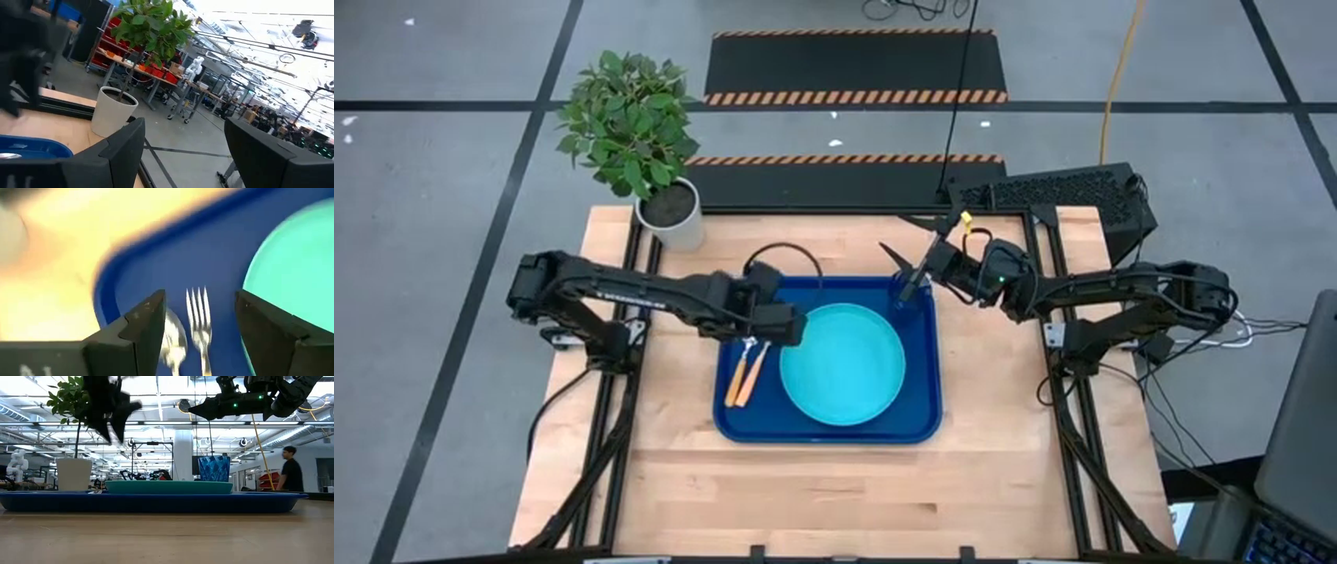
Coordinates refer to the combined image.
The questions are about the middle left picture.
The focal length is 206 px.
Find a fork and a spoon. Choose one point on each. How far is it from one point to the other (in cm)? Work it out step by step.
Fork: at (198, 316), depth: about 24.3 cm
Spoon: at (172, 336), depth: about 23.2 cm
Offset across the image: about 3.7 cm
Depth offset = 24.3 - 23.2 = 1.1 cm
Distance = sqrt(offset across the image^2 + depth offset^2) = sqrt(3.7^2 + 1.1^2) = 3.9 cm
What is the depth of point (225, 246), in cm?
25.8
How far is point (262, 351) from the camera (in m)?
0.077
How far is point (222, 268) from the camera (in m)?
0.253
